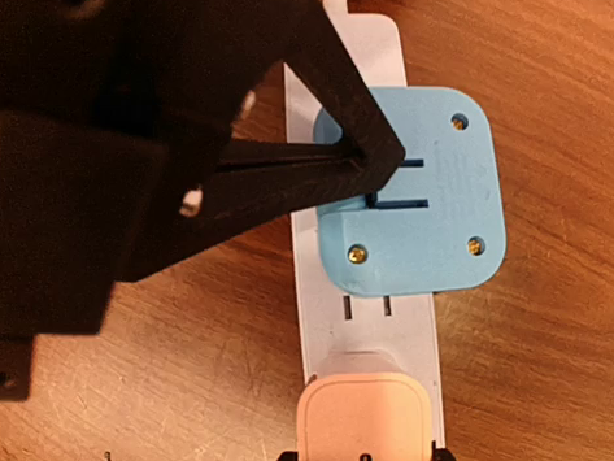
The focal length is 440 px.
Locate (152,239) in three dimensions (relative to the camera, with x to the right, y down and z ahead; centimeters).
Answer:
(-2.9, 0.2, 7.9)

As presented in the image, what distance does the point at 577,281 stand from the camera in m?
0.157

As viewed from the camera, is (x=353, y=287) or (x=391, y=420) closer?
(x=391, y=420)

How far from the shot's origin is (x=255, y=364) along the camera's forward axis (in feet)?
0.547

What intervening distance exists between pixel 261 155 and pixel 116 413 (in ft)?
0.452

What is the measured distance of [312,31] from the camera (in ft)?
0.226

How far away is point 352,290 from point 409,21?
0.433ft

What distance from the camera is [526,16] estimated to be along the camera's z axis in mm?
178

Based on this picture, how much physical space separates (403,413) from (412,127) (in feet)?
0.273

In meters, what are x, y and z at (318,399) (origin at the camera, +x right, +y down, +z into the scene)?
(0.002, 0.034, 0.084)

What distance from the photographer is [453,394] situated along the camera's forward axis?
157 mm

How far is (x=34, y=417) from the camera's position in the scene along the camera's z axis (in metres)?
0.174

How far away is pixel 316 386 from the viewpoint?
0.085 metres

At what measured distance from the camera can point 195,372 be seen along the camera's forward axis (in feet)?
0.554

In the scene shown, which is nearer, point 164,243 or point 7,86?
point 7,86

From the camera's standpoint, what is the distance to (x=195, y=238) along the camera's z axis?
87 millimetres

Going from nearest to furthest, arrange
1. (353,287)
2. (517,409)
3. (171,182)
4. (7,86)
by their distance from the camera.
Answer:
(7,86) < (171,182) < (353,287) < (517,409)

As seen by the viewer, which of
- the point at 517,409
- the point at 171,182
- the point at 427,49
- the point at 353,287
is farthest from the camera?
the point at 427,49

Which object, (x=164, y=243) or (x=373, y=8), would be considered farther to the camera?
(x=373, y=8)

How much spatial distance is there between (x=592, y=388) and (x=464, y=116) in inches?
4.98

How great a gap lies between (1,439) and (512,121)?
29.2 cm

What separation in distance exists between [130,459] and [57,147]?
0.181 m

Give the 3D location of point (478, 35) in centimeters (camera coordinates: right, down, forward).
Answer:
(7.7, -9.0, 17.8)
